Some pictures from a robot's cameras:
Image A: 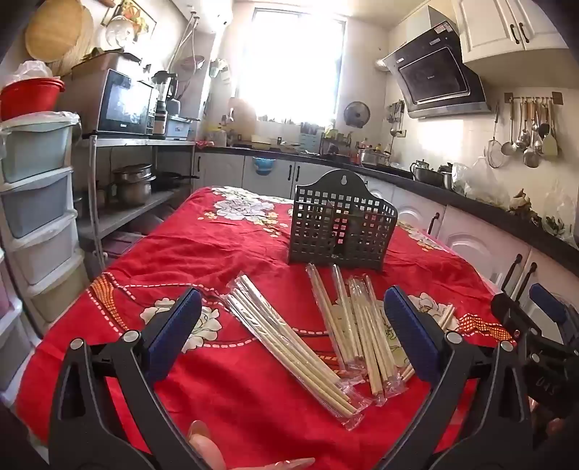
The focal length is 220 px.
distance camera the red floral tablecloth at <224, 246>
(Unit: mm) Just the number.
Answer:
376
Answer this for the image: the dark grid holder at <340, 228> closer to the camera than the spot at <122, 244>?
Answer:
Yes
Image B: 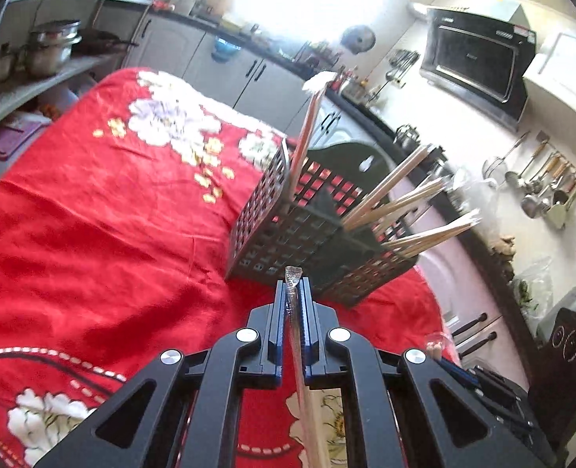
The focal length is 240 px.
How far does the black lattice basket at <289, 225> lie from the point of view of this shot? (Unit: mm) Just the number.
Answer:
189
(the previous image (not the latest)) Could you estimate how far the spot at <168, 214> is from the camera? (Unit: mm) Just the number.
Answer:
1320
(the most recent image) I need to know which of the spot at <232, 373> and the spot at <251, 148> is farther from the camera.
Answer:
spot at <251, 148>
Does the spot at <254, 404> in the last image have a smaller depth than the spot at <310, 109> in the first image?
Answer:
Yes
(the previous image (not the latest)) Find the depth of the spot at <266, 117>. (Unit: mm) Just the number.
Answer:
2136
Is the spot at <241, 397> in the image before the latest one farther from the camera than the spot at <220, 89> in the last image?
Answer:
No
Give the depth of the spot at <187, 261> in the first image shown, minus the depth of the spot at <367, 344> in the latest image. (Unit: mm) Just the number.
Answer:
248
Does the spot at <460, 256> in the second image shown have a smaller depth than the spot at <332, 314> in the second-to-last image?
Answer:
No
